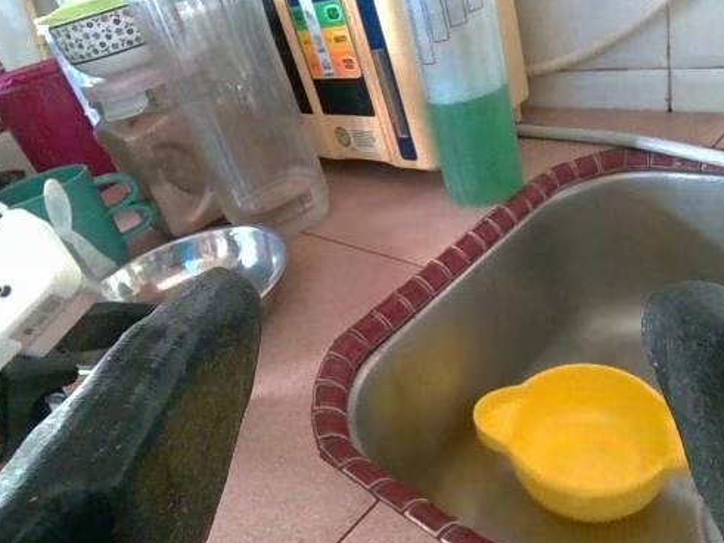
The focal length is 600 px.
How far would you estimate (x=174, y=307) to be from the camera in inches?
3.34

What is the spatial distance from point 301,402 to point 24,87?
55.9 centimetres

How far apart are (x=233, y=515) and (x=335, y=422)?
62mm

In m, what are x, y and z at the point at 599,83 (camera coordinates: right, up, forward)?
(0.210, 0.167, 0.506)

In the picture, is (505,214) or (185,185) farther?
(185,185)

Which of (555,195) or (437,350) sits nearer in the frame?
(437,350)

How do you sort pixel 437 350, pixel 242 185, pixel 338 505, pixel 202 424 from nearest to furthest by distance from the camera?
1. pixel 202 424
2. pixel 338 505
3. pixel 437 350
4. pixel 242 185

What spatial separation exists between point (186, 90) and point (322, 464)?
293 mm

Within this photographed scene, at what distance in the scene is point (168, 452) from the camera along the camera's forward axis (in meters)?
0.068

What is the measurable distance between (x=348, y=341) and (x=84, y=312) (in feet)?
0.488

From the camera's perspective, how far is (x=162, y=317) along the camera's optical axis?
0.082 meters

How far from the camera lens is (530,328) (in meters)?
0.451

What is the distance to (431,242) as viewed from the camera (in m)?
0.412

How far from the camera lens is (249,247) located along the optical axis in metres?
0.426

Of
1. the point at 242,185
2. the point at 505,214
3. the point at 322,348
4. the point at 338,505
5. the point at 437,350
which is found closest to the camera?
the point at 338,505

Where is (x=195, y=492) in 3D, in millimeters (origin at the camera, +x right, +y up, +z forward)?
(-21, -28, 76)

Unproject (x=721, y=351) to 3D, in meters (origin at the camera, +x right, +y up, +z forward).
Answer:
(0.048, -0.011, 0.076)

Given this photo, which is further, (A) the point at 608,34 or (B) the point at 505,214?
(A) the point at 608,34

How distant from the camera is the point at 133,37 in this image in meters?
0.456

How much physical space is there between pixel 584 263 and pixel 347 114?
0.749 feet

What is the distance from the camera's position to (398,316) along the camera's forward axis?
14.18 inches

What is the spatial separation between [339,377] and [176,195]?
0.254 metres

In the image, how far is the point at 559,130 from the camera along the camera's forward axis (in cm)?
48.6
